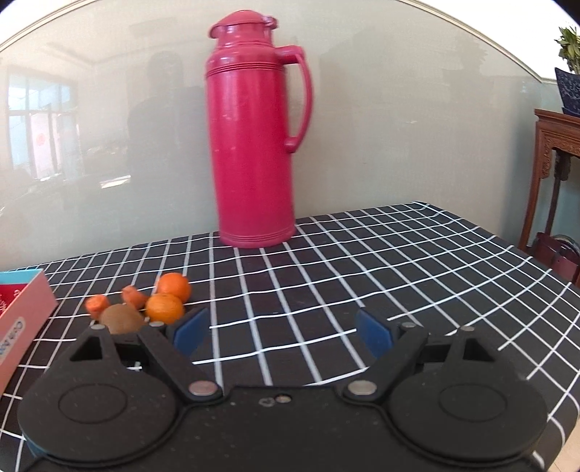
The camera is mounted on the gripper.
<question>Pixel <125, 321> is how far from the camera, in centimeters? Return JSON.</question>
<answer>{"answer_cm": 20.0}</answer>
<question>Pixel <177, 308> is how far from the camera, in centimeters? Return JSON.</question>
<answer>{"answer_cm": 24.5}</answer>
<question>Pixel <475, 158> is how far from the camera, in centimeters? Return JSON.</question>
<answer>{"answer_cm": 61.9}</answer>
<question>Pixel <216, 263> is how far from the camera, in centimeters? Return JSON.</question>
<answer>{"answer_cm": 37.7}</answer>
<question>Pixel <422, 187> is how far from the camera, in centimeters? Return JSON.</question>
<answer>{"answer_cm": 60.5}</answer>
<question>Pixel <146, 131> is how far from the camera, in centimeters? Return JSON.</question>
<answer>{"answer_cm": 41.3}</answer>
